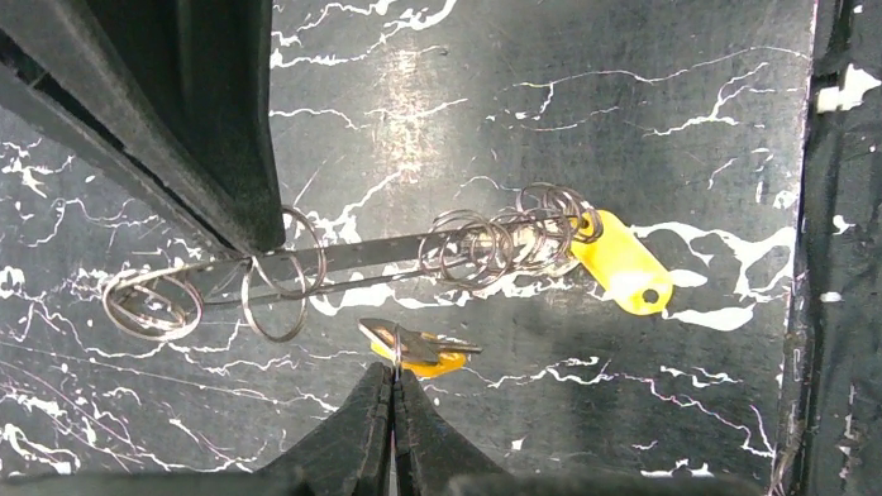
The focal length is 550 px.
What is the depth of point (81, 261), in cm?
39.3
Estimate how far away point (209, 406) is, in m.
0.339
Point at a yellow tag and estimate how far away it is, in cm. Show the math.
Location: (624, 266)
Opposite edges: (599, 240), (663, 309)
Span in pixels = sqrt((663 - 599)**2 + (309 - 240)**2) = 94 px
Physical span ~ 3.7 cm
Depth = focal length * physical span / span in pixels = 550 * 3.7 / 94 = 21.6 cm
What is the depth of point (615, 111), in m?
0.221
